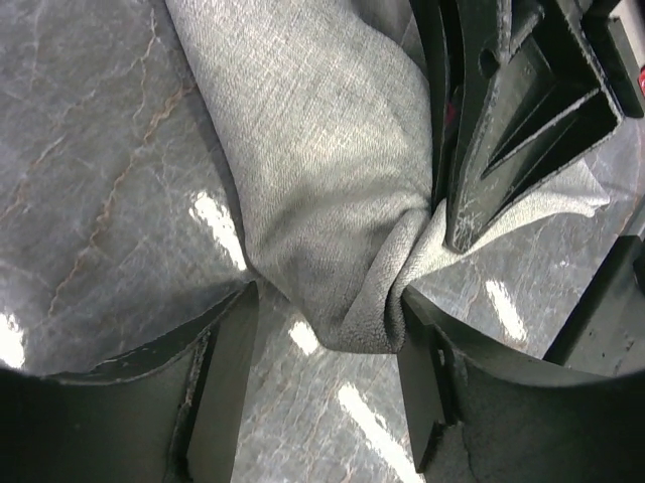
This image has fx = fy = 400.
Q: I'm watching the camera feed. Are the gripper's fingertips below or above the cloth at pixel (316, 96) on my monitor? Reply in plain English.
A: In the frame, the gripper's fingertips are below the cloth at pixel (316, 96).
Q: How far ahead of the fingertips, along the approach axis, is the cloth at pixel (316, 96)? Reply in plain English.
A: Along where the gripper points, the separation between its tips and the cloth is 5.4cm.
